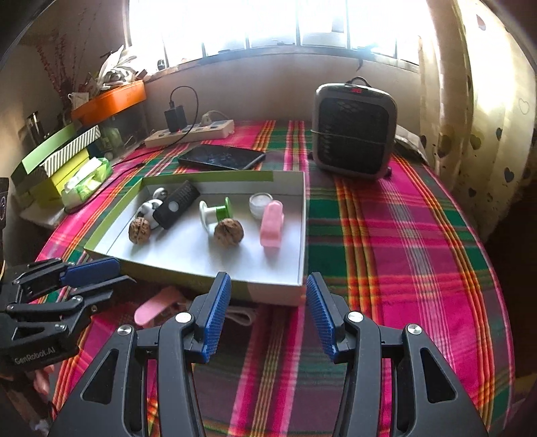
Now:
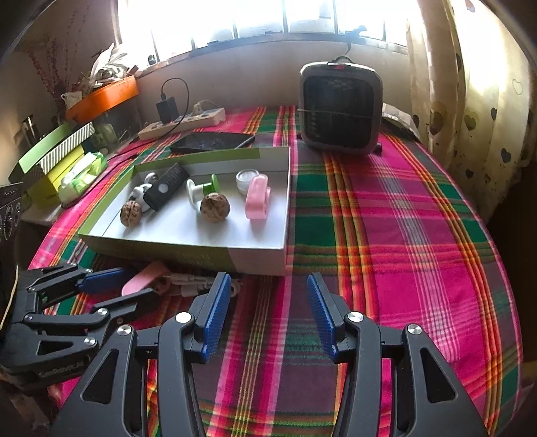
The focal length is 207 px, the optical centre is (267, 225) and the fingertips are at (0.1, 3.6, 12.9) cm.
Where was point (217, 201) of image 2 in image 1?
[232, 228]
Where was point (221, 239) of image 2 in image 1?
[235, 266]
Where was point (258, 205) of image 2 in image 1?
[273, 234]
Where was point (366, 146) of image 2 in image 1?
[378, 171]
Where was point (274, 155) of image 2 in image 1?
[288, 179]
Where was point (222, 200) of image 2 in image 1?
[236, 227]
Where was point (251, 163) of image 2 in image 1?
[264, 186]
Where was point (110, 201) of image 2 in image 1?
[117, 214]
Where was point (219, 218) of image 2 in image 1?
[233, 244]
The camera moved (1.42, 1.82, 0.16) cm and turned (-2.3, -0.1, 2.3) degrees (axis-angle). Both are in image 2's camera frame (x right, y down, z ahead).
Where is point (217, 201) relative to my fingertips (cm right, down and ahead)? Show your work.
Match in image 1: (232, 228)
Lens distortion: small
With the camera's turn undone = (232, 228) rotated by (2.3, 0.1, -2.3) degrees = (232, 221)
Parallax in y = 221 - 201 = 20 px
Pixels from centre = 221 - 225 = -4 px
Depth = (focal length * move down - pixels from centre * move ahead) / parallax = (207 * 1.82 - (-4) * 0.16) / 20 = (376.74 - (-0.64)) / 20 = 377.38 / 20 = 18.9 cm
Right of the camera = (x - centre x) * depth / focal length = (217 - 267) * 18.9 / 207 = -4.6 cm
Down from the camera = (y - centre y) * depth / focal length = (201 - 225) * 18.9 / 207 = -2.2 cm
Offset = (right, down, depth) - fingertips = (-4.6, -2.2, 18.9) - (0.1, 3.6, 12.9) = (-4.7, -5.8, 6.0) cm
Between the fingers? no
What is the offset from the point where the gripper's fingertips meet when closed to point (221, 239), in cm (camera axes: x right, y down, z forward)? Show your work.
Match in image 1: (235, 266)
Lens distortion: small
With the camera's turn undone = (235, 266) rotated by (2.3, 0.1, -2.3) degrees = (237, 259)
Parallax in y = 259 - 239 = 20 px
Pixels from centre = 259 - 225 = 34 px
Depth = (focal length * move down - pixels from centre * move ahead) / parallax = (207 * 1.82 - 34 * 0.16) / 20 = (376.74 - 5.44) / 20 = 371.3 / 20 = 18.6 cm
Right of the camera = (x - centre x) * depth / focal length = (221 - 267) * 18.6 / 207 = -4.1 cm
Down from the camera = (y - centre y) * depth / focal length = (239 - 225) * 18.6 / 207 = 1.3 cm
Offset = (right, down, depth) - fingertips = (-4.1, 1.3, 18.6) - (0.1, 3.6, 12.9) = (-4.2, -2.3, 5.7) cm
Between the fingers? no
